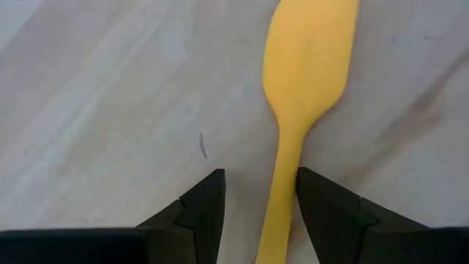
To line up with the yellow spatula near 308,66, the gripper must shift right.
